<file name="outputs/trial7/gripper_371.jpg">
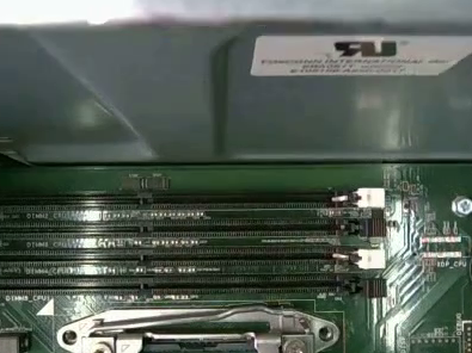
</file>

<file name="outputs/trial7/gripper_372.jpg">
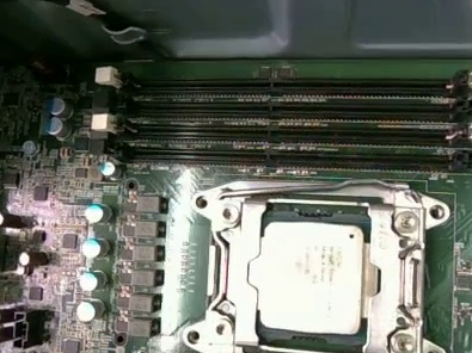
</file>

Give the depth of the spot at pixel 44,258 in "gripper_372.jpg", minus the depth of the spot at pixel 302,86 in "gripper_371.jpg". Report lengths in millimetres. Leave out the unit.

122

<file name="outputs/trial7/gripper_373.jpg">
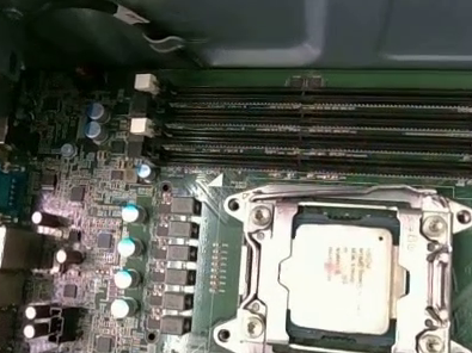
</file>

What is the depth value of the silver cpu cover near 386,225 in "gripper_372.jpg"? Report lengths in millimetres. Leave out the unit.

181

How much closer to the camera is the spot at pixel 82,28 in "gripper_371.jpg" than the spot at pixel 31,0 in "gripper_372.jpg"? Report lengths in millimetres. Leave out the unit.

110

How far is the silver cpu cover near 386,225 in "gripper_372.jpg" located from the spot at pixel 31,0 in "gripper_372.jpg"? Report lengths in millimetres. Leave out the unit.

153

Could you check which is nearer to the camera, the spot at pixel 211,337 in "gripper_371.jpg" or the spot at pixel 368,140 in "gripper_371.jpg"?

spot at pixel 368,140 in "gripper_371.jpg"

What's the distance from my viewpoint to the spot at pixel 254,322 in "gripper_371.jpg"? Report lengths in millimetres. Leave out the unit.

169

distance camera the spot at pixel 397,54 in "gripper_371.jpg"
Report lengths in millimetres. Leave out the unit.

68

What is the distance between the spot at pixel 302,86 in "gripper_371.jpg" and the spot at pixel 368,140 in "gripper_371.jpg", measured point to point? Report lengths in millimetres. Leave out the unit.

58

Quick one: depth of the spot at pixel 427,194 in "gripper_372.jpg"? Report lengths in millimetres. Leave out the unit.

188

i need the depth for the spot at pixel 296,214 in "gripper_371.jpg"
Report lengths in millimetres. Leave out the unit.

173

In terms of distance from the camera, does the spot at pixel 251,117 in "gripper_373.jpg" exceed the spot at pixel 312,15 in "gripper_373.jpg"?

Yep

